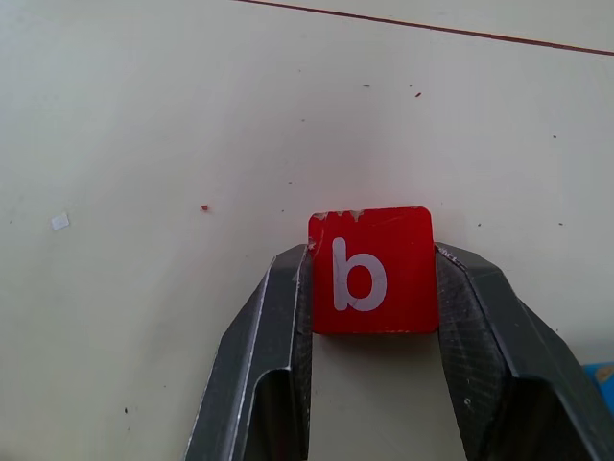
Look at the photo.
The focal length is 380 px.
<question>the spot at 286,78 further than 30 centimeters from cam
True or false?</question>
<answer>false</answer>
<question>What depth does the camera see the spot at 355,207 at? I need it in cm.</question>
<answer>11.8 centimeters or so.</answer>
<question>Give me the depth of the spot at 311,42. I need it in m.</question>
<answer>Its depth is about 0.145 meters.</answer>
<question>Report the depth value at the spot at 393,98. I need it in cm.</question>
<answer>Approximately 13.1 centimeters.</answer>
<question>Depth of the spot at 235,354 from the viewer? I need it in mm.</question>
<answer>Maybe 64 millimeters.</answer>
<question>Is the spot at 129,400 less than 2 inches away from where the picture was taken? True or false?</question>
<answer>false</answer>
